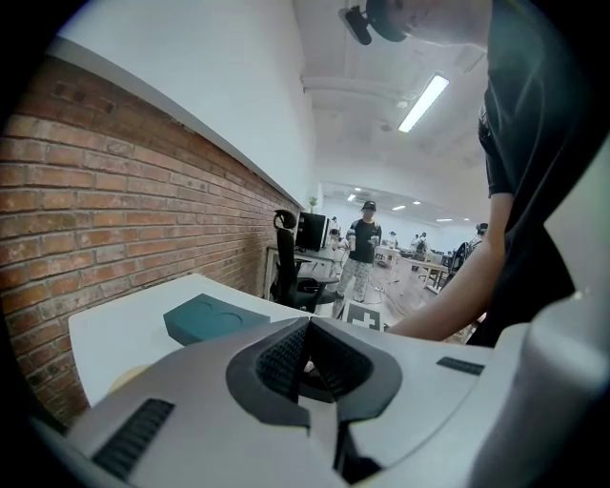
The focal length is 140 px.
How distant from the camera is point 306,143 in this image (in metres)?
2.043

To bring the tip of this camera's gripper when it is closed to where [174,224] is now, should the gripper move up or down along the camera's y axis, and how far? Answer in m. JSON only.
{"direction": "up", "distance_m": 0.150}

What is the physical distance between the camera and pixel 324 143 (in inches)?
111.31

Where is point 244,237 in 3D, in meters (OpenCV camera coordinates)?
(-0.538, -0.064, 1.186)

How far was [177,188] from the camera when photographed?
0.501 m

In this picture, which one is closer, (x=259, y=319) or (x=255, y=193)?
(x=259, y=319)

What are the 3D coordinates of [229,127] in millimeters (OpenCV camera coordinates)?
(-388, -592, 549)

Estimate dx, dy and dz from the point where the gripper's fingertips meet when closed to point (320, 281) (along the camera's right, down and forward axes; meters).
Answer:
(0.107, 0.247, 1.048)

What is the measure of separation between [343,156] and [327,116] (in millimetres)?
949

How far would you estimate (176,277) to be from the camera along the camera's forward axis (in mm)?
566

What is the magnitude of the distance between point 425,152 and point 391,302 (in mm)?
3405

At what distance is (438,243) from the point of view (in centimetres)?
391.2

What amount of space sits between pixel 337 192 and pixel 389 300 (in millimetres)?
3222

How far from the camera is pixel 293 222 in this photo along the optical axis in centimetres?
113.9

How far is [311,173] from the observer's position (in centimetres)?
287.4

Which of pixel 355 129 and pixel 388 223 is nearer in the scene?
pixel 355 129

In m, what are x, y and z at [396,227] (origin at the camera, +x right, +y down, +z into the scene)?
(2.895, -0.580, 4.217)

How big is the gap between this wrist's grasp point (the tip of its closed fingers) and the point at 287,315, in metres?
0.446

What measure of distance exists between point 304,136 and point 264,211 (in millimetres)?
1391

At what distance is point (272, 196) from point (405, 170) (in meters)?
3.088

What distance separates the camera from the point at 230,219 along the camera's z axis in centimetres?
94.8

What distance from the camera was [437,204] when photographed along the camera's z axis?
2694 mm

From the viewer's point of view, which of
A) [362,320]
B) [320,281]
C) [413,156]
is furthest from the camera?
[413,156]

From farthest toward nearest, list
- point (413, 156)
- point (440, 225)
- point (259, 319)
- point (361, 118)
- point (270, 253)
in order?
point (440, 225) > point (413, 156) > point (361, 118) > point (270, 253) > point (259, 319)

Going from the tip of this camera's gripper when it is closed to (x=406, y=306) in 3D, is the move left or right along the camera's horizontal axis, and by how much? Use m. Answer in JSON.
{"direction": "right", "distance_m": 2.003}

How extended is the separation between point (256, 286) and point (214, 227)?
991mm

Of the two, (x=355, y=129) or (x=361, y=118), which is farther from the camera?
(x=355, y=129)
